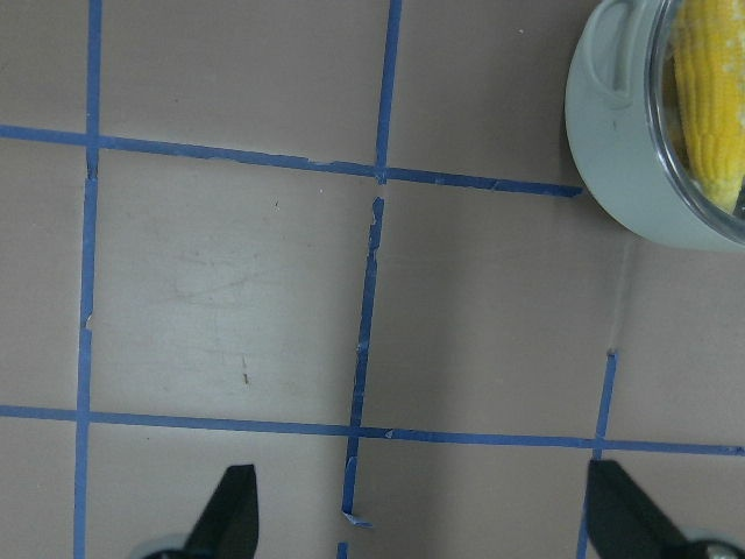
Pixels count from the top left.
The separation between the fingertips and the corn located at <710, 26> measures 40.0 centimetres.
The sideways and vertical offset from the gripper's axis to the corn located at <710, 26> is 22.6 centimetres right and 21.4 centimetres up.
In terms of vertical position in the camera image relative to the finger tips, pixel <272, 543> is further down.
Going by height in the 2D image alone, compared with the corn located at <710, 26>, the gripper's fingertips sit lower.
